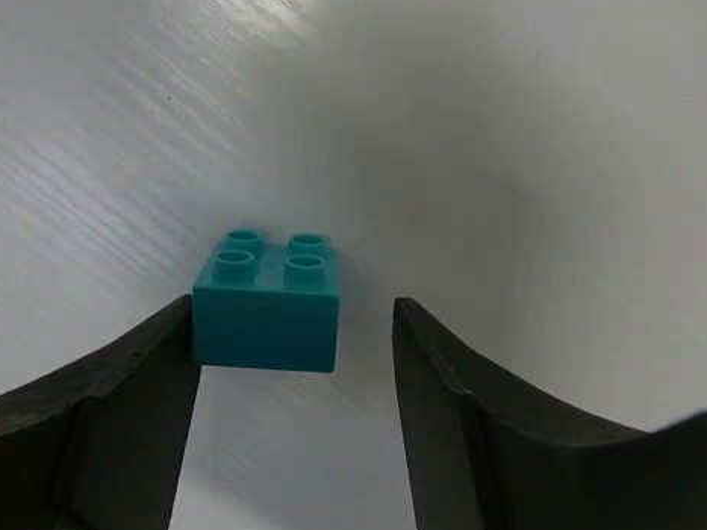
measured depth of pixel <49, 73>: 14 centimetres
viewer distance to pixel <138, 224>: 15 centimetres
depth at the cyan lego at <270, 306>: 12 centimetres
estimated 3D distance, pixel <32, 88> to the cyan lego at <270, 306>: 8 centimetres
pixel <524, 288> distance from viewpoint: 16 centimetres
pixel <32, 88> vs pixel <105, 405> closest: pixel <105, 405>
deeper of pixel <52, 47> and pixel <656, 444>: pixel <52, 47>
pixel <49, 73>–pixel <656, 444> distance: 14 centimetres
